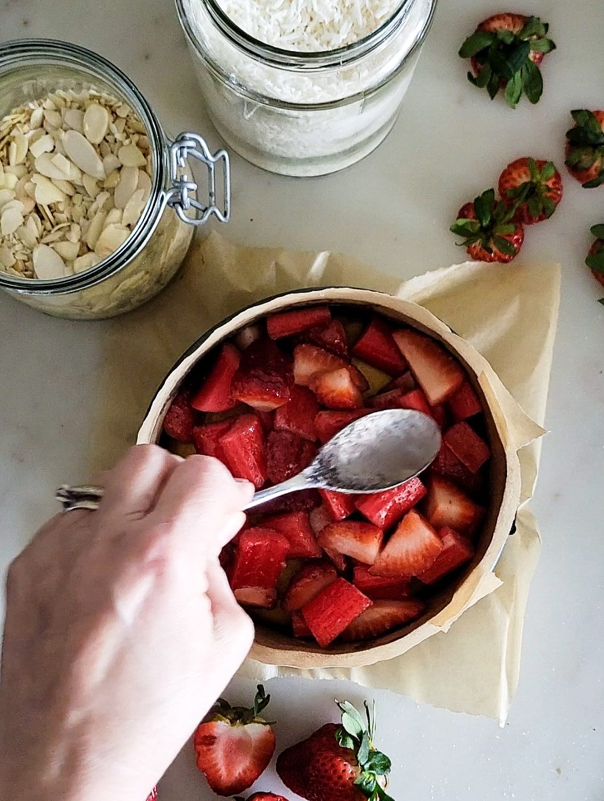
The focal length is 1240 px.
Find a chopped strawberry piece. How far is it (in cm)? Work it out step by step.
Position in the image: (383, 618)
Endpoints: (342, 636), (422, 602)
Size in the image = sqrt((422 - 342)^2 + (636 - 602)^2) = 87 px
Physical size ≈ 4.1 cm
Distance = focal length * physical size / size in the image = 1240 * 4.1 / 87 = 58.4 cm
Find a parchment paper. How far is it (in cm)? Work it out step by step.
Position in the image: (471, 314)
Endpoints: (202, 242), (526, 594)
Size in the image = sqrt((526 - 202)^2 + (594 - 242)^2) = 478 px
Physical size ≈ 23.2 cm
Distance = focal length * physical size / size in the image = 1240 * 23.2 / 478 = 60.2 cm
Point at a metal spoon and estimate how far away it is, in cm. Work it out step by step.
Position in the image: (340, 459)
Endpoints: (66, 508), (440, 440)
Size in the image = sqrt((440 - 66)^2 + (508 - 440)^2) = 380 px
Physical size ≈ 17.6 cm
Distance = focal length * physical size / size in the image = 1240 * 17.6 / 380 = 57.4 cm
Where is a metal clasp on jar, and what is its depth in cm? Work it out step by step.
Position in the image: (191, 186)
Endpoints: (188, 133), (205, 222)
Size in the image = sqrt((205 - 188)^2 + (222 - 133)^2) = 91 px
Physical size ≈ 3.9 cm
Distance = focal length * physical size / size in the image = 1240 * 3.9 / 91 = 53.1 cm
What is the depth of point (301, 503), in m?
0.591
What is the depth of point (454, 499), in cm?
58.0
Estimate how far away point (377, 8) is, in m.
0.513
